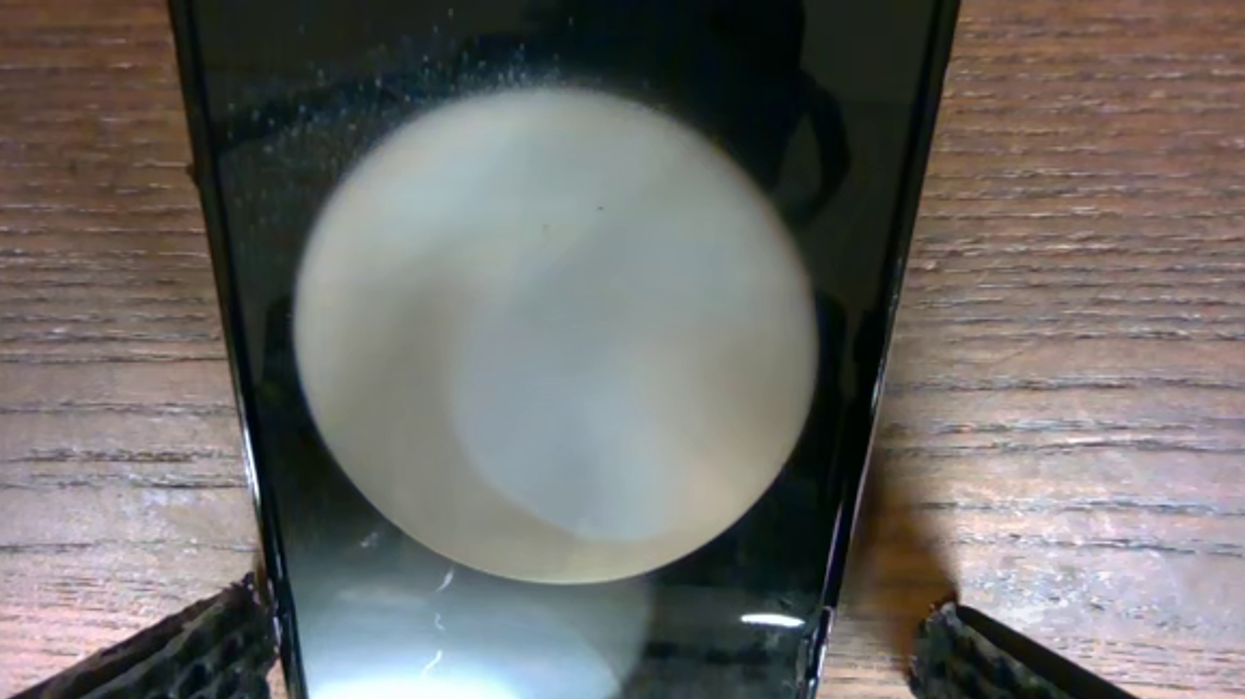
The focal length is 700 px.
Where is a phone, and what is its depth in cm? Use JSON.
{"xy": [639, 676], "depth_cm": 9.9}
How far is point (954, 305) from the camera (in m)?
0.081
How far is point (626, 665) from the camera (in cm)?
9.9
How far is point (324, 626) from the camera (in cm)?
9.8
